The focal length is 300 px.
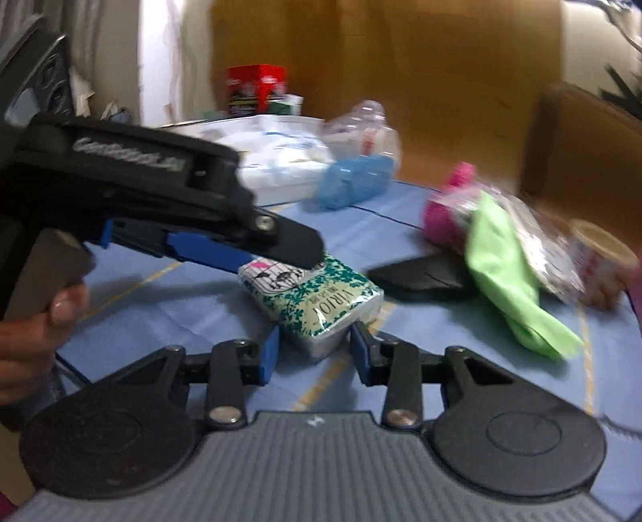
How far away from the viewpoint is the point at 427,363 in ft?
0.28

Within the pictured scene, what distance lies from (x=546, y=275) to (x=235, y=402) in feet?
0.75

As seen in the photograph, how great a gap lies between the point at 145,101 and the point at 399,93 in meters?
0.65

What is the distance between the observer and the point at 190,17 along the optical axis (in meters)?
0.59

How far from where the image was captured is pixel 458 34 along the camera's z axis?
353 millimetres

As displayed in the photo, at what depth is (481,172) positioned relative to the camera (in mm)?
442

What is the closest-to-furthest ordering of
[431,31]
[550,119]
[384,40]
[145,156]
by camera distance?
[145,156], [550,119], [431,31], [384,40]

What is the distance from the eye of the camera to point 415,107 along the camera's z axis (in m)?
0.46

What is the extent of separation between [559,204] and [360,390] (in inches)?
17.46

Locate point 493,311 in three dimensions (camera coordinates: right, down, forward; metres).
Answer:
(0.129, 0.040, 0.184)

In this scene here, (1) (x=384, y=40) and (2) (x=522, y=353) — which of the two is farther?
(1) (x=384, y=40)

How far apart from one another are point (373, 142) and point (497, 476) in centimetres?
45.0

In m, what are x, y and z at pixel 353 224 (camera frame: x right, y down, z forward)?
(0.041, -0.032, 0.301)

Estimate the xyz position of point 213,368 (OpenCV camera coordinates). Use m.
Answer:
(-0.028, 0.031, 0.076)

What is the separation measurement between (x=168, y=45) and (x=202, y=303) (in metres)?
0.83

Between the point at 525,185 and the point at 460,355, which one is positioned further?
the point at 525,185

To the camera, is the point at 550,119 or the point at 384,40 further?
the point at 384,40

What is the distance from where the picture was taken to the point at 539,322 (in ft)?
0.46

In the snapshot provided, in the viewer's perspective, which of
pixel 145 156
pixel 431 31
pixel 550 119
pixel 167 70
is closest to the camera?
pixel 145 156

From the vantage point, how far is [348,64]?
1.589 ft

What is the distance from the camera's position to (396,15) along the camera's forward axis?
15.26 inches

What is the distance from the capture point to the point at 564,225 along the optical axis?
333 mm

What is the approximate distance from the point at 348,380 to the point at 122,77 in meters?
0.97
